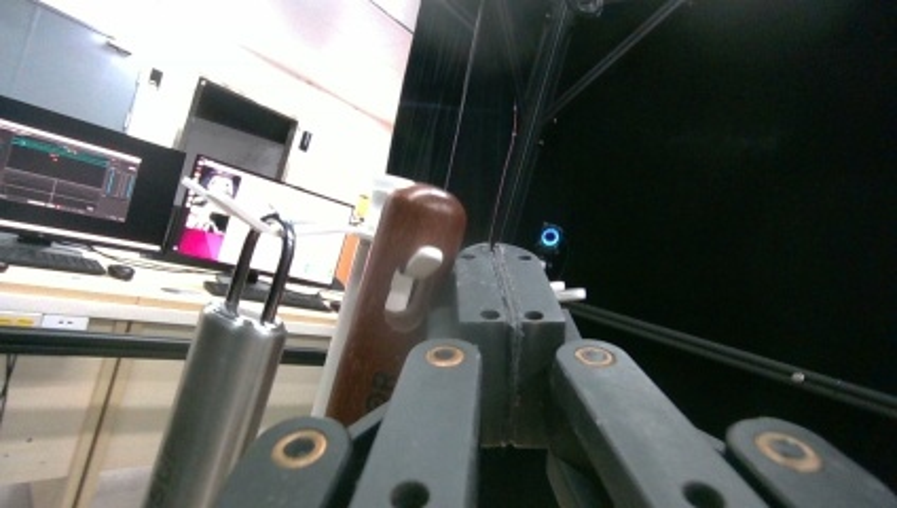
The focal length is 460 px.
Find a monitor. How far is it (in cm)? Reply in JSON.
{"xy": [87, 178], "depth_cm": 132.1}
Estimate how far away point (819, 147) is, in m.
1.03
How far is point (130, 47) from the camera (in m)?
3.31
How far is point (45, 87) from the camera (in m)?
3.05
